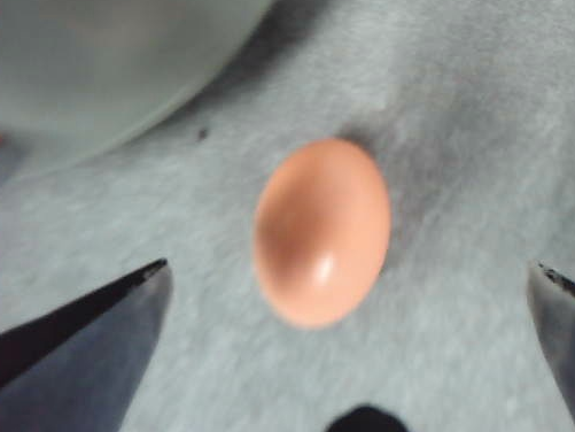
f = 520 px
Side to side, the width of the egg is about 0.04 m.
